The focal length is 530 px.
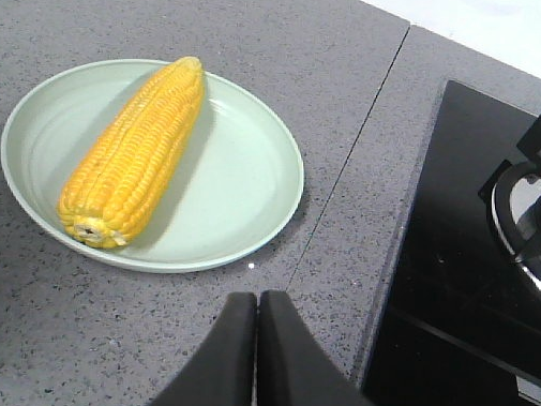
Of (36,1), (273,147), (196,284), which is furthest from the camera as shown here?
(36,1)

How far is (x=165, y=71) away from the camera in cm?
37.7

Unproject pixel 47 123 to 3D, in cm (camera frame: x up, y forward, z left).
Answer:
(5.2, 34.7, 14.7)

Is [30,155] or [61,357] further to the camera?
[30,155]

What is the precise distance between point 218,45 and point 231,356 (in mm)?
434

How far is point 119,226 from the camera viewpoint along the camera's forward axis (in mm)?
294

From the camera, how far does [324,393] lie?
0.077 meters

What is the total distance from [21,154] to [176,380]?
0.909ft

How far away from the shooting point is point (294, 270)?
0.333 metres

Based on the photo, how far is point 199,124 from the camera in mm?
394

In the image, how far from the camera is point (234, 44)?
492mm

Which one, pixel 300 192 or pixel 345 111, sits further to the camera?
pixel 345 111

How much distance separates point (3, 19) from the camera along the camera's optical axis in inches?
16.52

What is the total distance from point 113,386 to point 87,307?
0.147 ft

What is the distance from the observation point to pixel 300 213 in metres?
0.369

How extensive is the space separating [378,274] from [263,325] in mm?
262

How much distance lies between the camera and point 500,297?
364 mm

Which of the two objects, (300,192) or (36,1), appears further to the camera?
(36,1)

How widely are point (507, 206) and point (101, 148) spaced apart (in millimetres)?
310

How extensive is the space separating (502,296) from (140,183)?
0.252 meters

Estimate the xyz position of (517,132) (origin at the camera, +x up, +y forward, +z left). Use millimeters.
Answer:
(68, 517, -238)

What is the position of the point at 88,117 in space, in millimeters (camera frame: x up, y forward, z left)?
(60, 367, 127)

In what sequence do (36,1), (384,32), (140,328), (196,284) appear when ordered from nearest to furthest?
(140,328) → (196,284) → (36,1) → (384,32)
